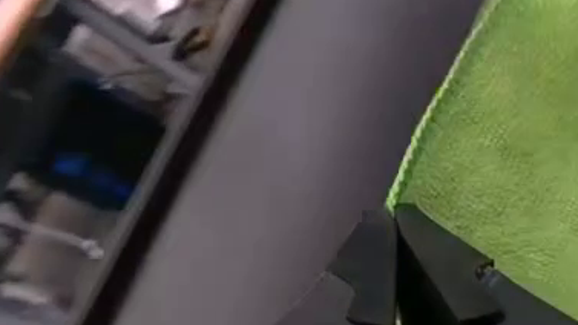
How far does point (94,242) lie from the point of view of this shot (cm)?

245.8 cm or so.

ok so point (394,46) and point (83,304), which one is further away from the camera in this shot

It would be point (83,304).

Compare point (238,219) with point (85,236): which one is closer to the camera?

point (238,219)

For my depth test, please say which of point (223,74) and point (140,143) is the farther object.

Point (140,143) is more distant.

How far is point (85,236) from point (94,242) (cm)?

Straight line: 12.8 cm.

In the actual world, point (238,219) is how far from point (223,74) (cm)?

I get 17.0 cm.

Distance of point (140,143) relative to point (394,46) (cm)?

I'd say 231.8 cm.

